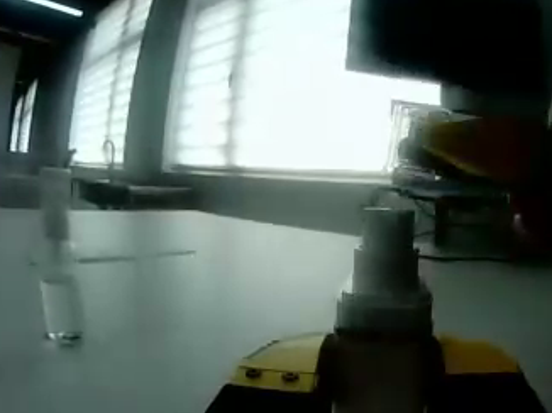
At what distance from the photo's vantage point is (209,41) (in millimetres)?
2177

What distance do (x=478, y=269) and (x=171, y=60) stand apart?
2.462 m

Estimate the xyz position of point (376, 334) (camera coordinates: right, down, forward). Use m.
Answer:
(0.028, 0.038, 0.100)

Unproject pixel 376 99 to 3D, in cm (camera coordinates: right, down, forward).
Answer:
(40.2, -44.0, 139.4)

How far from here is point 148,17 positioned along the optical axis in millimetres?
2770

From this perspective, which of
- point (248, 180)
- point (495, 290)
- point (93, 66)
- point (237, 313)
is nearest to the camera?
point (237, 313)

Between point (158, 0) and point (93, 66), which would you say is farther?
point (93, 66)

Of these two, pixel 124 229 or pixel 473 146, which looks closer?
pixel 473 146

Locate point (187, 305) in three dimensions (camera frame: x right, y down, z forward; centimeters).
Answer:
(-9.1, 9.7, 34.5)

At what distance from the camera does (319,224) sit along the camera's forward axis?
1544 millimetres

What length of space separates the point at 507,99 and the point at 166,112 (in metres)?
2.093

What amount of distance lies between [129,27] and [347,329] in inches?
148.93

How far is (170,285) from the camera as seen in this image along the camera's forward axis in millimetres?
407

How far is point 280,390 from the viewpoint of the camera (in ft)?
0.278

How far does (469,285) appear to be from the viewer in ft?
1.387

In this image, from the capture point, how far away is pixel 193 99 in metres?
2.241

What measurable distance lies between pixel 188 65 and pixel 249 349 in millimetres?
2395

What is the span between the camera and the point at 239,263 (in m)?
0.554

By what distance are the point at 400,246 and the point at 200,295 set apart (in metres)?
0.315

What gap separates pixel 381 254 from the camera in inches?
4.07

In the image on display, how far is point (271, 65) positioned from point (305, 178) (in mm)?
665

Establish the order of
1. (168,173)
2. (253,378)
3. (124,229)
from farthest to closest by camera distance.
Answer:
(168,173) → (124,229) → (253,378)

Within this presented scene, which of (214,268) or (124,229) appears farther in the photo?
(124,229)
